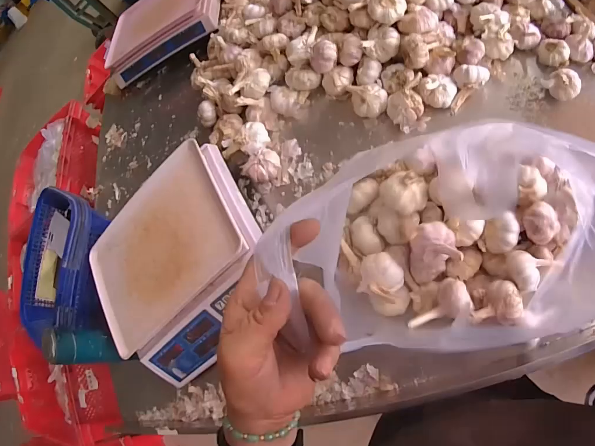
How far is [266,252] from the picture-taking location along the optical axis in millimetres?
230

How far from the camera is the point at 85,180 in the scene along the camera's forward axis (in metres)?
1.312

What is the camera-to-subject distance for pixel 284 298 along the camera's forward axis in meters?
0.200

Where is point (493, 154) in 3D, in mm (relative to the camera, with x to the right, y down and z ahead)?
(172, -65, 282)

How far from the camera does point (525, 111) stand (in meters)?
0.483

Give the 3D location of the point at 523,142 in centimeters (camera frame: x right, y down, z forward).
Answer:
(20.1, -7.8, 27.5)

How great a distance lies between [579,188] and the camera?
0.336m

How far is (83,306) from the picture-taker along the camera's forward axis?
2.133ft

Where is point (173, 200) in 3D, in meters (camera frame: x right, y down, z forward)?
(-0.204, -0.037, 0.557)

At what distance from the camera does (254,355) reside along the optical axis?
0.653ft

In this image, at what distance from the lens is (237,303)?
22.5 cm

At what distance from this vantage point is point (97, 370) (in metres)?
1.050
